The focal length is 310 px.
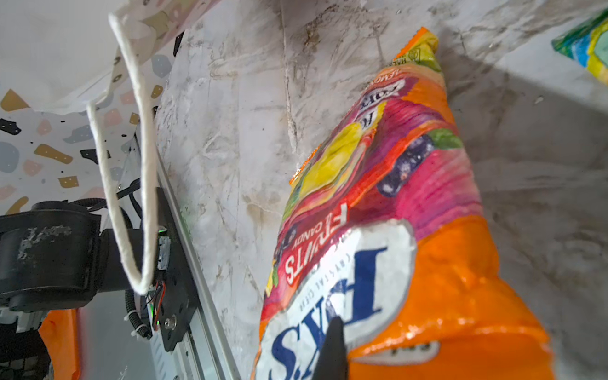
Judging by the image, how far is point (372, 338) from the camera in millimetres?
75

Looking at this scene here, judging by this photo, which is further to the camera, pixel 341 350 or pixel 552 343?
pixel 552 343

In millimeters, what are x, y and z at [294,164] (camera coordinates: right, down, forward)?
(-6, -19, 247)

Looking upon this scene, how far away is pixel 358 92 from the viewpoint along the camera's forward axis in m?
0.201

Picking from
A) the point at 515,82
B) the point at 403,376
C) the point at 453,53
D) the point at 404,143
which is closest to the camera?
the point at 403,376

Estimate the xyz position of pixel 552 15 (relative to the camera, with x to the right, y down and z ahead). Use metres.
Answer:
(0.111, -0.073, 0.116)

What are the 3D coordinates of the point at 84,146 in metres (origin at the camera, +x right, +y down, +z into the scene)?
(-0.382, -0.078, 0.607)

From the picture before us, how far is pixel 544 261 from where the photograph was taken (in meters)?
0.115

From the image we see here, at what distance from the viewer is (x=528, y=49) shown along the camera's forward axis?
0.404ft

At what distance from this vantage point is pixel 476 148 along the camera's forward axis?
0.139m

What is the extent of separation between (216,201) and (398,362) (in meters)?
0.292

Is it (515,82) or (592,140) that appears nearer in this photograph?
(592,140)

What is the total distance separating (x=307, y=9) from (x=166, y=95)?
34.5 centimetres

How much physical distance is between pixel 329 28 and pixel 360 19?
3.3 cm

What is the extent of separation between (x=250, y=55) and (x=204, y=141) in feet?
0.374

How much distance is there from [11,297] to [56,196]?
1.277ft

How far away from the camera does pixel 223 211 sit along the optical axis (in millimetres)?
326

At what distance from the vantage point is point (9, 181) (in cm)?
58.8

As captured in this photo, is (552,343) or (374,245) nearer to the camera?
(374,245)

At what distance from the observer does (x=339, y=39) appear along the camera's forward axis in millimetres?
222

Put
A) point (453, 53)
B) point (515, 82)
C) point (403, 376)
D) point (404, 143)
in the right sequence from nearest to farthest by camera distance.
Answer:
1. point (403, 376)
2. point (404, 143)
3. point (515, 82)
4. point (453, 53)

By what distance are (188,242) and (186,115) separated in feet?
0.543

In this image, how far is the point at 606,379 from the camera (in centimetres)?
10.0
